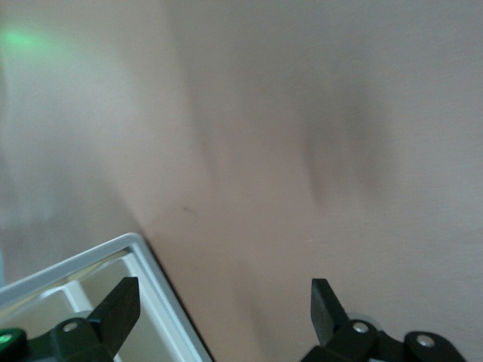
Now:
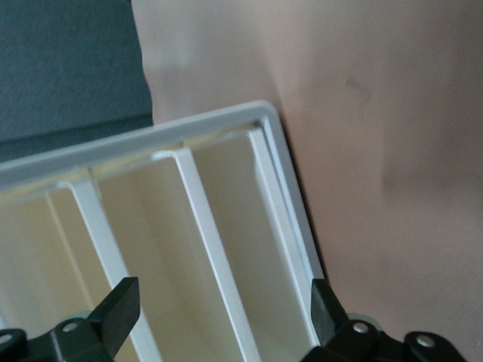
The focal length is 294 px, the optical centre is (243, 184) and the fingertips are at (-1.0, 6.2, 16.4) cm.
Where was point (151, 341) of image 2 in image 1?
out of view
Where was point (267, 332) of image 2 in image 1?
out of view
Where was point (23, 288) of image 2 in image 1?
out of view
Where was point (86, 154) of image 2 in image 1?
out of view
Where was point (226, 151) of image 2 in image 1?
[106, 277]
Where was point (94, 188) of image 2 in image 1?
out of view
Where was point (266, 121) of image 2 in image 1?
[135, 246]
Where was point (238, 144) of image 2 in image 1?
[116, 267]
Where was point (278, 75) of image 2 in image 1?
[137, 212]
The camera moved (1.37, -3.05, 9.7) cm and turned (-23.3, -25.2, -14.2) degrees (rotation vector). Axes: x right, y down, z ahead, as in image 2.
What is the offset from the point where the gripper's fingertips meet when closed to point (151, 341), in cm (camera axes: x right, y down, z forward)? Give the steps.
In image 1: out of view, so can't triangulate
Depth by eye ≈ 19.3 cm
Right of the camera ≈ -6.1 cm
Down from the camera ≈ 10.5 cm
Offset = (right, down, depth) - fingertips = (-6.1, 10.5, 19.3) - (-1.0, 6.2, 16.4) = (-5.1, 4.3, 2.9) cm
Would closing now pinch that exact spot? no
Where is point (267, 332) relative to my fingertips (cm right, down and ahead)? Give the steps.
In image 1: out of view, so can't triangulate
Depth by eye ≈ 34.8 cm
Right of the camera ≈ 2.8 cm
Down from the camera ≈ 17.7 cm
Offset = (right, down, depth) - fingertips = (2.8, 17.7, 34.8) - (-1.0, 6.2, 16.4) = (3.8, 11.5, 18.4) cm
Would closing now pinch that exact spot? no
